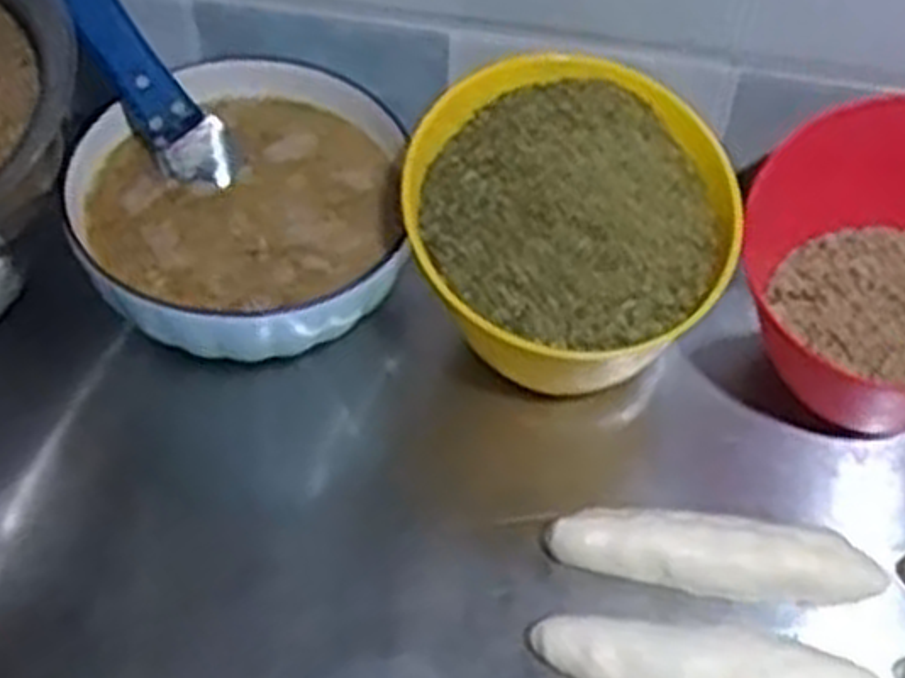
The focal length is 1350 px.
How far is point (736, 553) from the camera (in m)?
0.625
